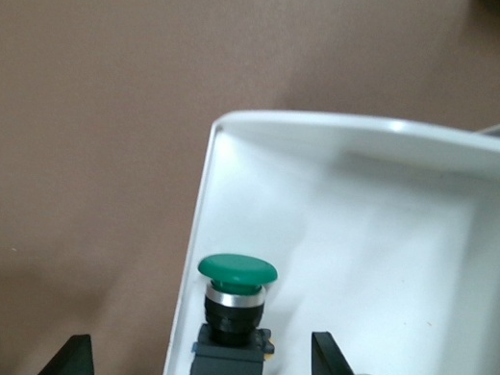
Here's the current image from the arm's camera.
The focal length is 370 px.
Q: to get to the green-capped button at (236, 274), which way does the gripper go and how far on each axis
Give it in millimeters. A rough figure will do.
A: 15 mm to the right, then 29 mm up, then 2 mm forward
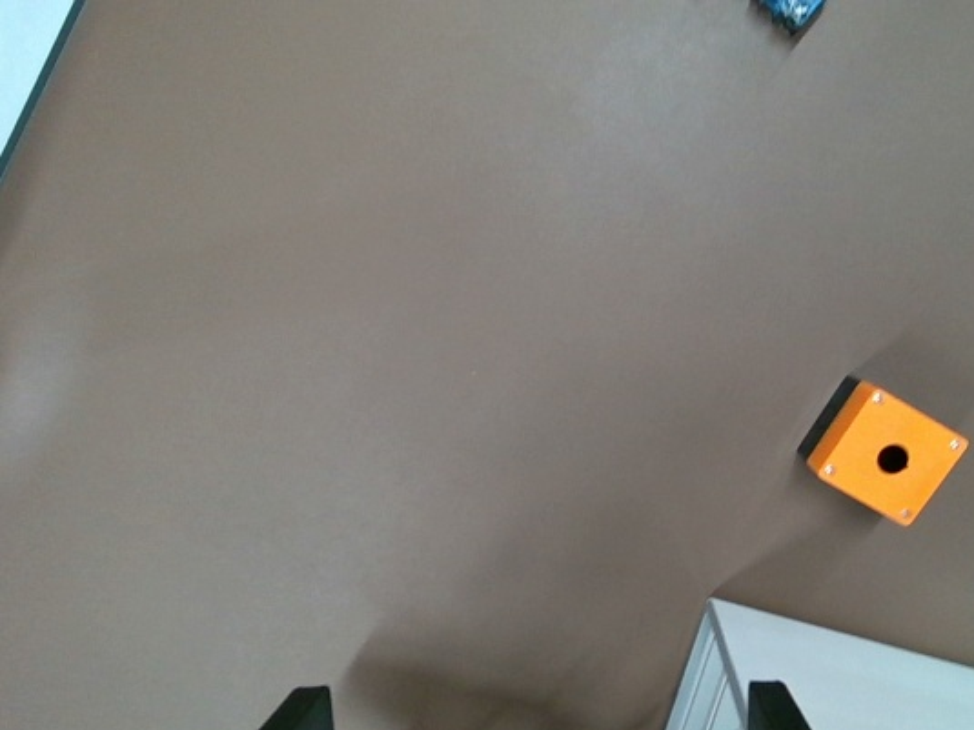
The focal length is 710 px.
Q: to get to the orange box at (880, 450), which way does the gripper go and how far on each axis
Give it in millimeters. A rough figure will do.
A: 218 mm to the right, then 15 mm up, then 326 mm forward
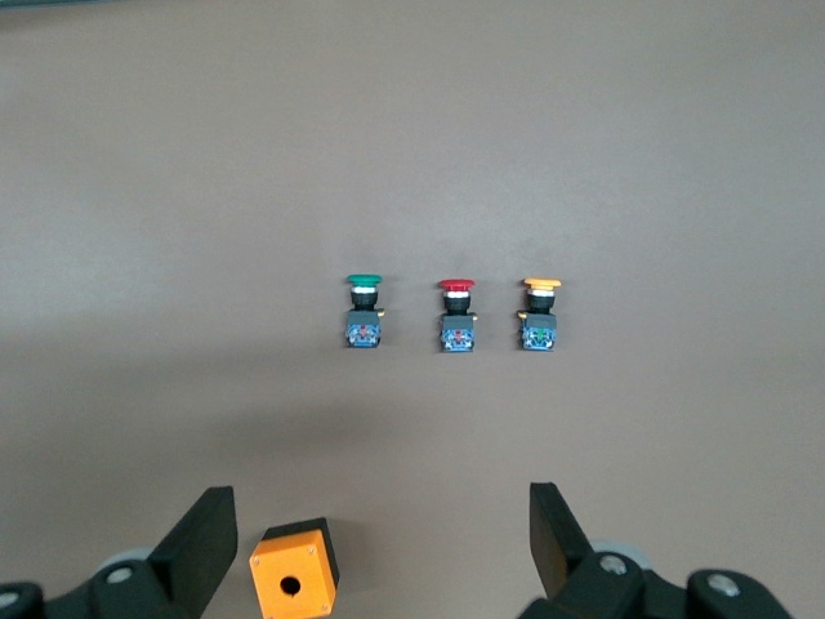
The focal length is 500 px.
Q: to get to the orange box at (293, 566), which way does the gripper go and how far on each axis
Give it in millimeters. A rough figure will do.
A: 113 mm to the left, then 245 mm down, then 326 mm forward
